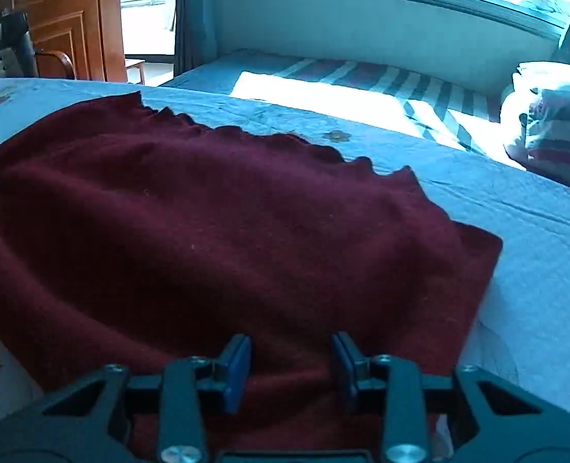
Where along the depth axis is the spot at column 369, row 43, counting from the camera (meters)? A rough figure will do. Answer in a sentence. The range from the camera to the spot at column 369, row 43 is 1.66 meters.
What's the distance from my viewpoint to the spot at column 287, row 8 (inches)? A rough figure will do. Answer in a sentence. The spot at column 287, row 8 is at a depth of 67 inches.
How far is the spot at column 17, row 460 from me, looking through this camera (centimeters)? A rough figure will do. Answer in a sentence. The estimated depth of the spot at column 17, row 460 from the camera is 5 centimeters.
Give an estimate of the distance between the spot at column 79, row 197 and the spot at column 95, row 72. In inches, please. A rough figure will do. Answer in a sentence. The Euclidean distance from the spot at column 79, row 197 to the spot at column 95, row 72 measures 108 inches.
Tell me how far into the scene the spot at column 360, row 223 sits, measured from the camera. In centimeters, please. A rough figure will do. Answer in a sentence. The spot at column 360, row 223 appears at a camera distance of 22 centimeters.
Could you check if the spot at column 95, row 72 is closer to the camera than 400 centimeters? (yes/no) yes
